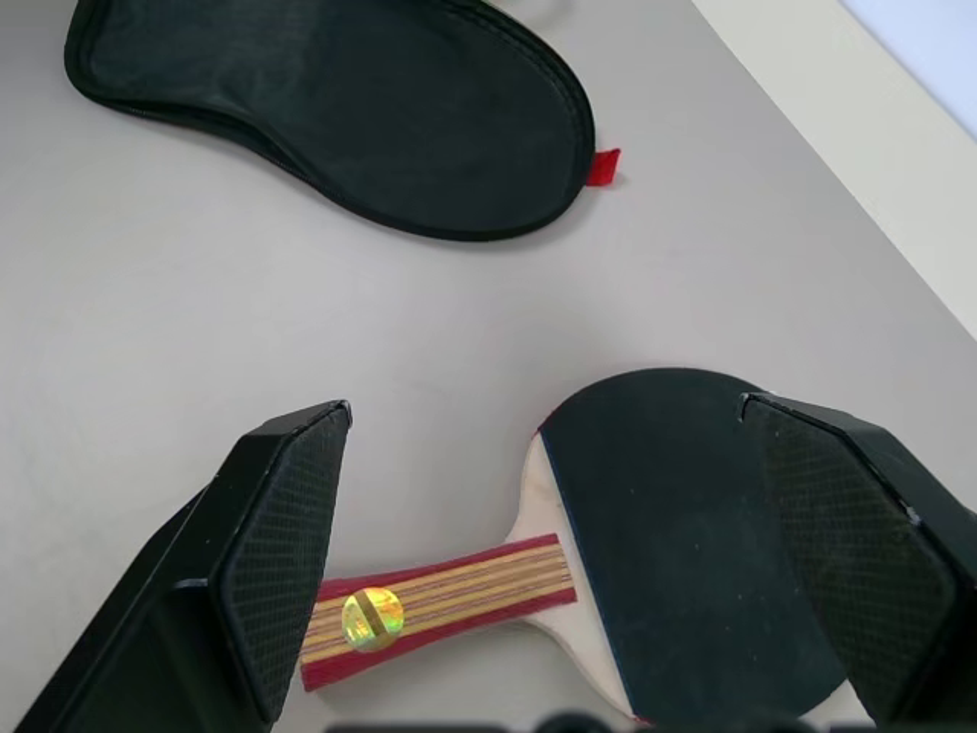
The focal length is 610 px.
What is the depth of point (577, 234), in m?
0.315
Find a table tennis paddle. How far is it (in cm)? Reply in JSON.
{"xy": [643, 553], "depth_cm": 23.6}
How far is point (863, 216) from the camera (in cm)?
37.6
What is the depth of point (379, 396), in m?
0.252
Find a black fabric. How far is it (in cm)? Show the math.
Location: (425, 113)
Edge pixels: (161, 119), (591, 119)
Size in pixels = 591 − 161 = 430 px
Actual size ≈ 23.0 cm
Depth = focal length × actual size / size in pixels = 610 × 23.0 / 430 = 32.6 cm
